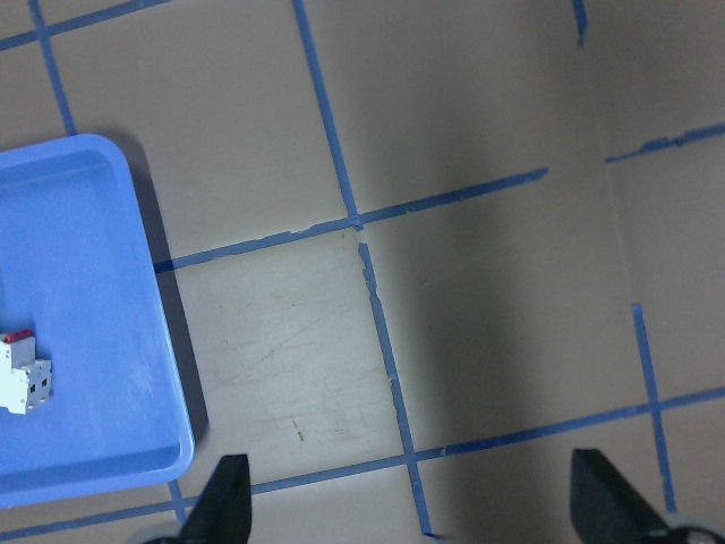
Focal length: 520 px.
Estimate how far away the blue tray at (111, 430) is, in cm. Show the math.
True span ~ 33.4 cm
Edge pixels: (45, 143), (99, 492)
Span in pixels = sqrt((99 - 45)**2 + (492 - 143)**2) = 353 px
Distance from the camera = focal length * true span / span in pixels = 520 * 33.4 / 353 = 49.2 cm
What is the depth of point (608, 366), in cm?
50.3
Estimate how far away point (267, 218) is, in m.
0.501
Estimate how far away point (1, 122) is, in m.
0.500
